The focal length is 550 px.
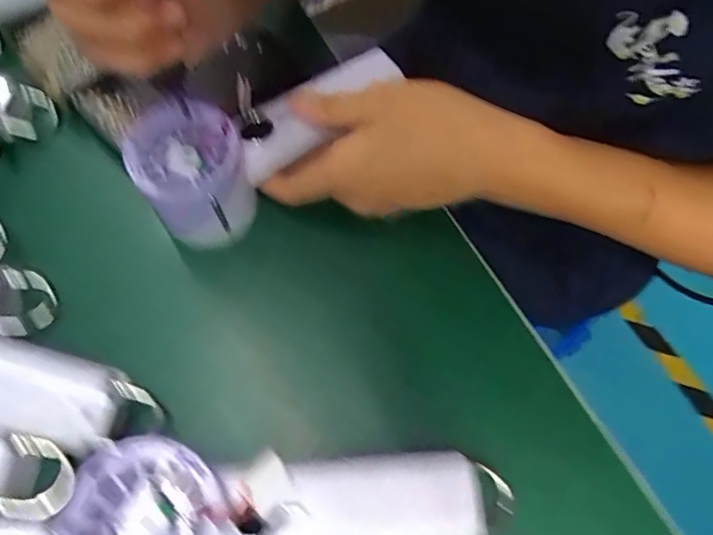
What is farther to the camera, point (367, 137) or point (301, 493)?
point (367, 137)

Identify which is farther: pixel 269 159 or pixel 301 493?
pixel 269 159

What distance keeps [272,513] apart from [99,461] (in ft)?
0.252

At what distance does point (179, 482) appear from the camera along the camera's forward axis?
238 mm

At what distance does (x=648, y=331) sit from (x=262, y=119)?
973 millimetres

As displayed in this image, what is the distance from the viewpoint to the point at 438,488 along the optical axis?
260 millimetres

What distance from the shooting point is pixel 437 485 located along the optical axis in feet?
0.857

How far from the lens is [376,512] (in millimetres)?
253

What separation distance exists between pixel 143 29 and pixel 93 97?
0.533 feet

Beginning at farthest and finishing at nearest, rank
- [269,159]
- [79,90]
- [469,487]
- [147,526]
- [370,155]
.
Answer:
1. [79,90]
2. [269,159]
3. [370,155]
4. [469,487]
5. [147,526]

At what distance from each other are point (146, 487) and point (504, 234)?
0.314 m

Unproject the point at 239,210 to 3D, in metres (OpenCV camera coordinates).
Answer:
(-0.072, -0.035, 0.334)

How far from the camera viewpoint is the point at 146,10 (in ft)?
0.788

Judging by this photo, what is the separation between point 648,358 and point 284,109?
0.959 metres

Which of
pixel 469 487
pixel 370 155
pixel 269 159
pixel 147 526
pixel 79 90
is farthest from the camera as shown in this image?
pixel 79 90

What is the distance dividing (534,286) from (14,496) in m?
0.379

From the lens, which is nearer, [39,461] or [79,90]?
[39,461]

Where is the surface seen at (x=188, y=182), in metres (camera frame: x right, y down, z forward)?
(-0.096, -0.048, 0.310)

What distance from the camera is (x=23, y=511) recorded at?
268 millimetres

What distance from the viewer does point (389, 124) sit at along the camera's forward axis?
0.980 feet

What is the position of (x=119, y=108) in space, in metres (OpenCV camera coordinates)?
(-0.167, -0.112, 0.385)

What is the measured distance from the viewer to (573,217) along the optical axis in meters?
0.329

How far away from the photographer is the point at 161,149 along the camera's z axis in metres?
0.319
